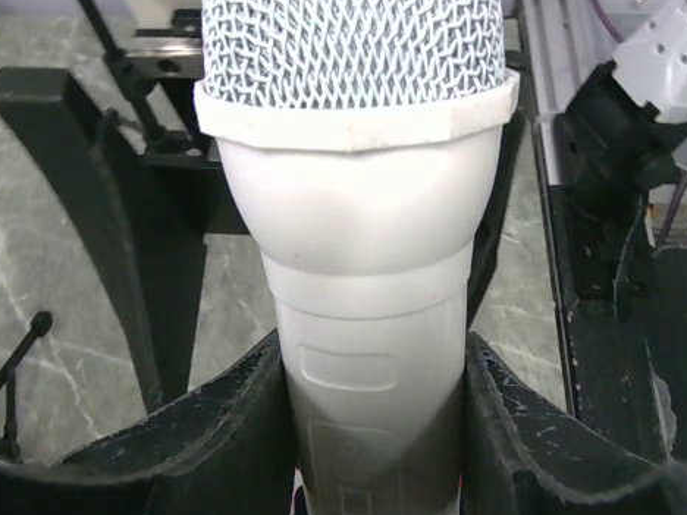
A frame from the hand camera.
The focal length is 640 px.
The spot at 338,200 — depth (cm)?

around 9 cm

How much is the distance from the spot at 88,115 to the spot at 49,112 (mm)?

around 11 mm

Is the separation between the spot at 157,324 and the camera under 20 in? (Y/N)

Y

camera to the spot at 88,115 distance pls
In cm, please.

around 18 cm

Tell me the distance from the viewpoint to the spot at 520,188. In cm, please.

around 58 cm

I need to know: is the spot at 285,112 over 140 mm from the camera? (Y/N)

N

